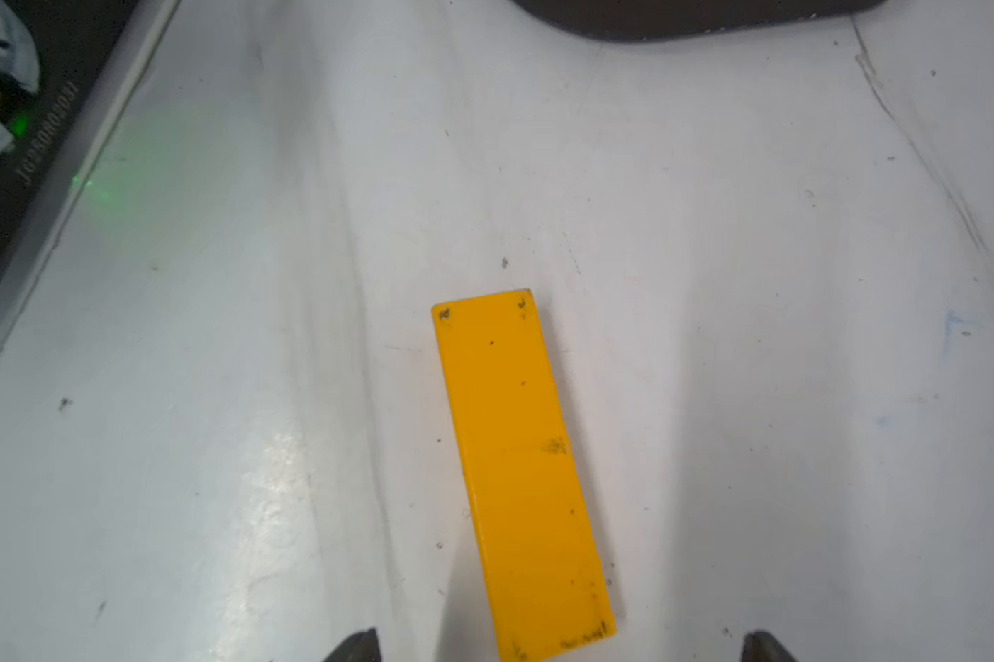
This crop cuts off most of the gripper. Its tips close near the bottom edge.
### Robot, how far up or down in your own frame do you need to shift to line up with the flat amber block? Measure in millimetres. Leave out the unit. Use signs: + is down.
-14

### What is the lateral distance, with direction, from the gripper tips to the flat amber block? Measure in millimetres. Leave out the unit. Positive means right.
-11

### Say the depth of the flat amber block. Measure in millimetres. Leave out the unit.
122

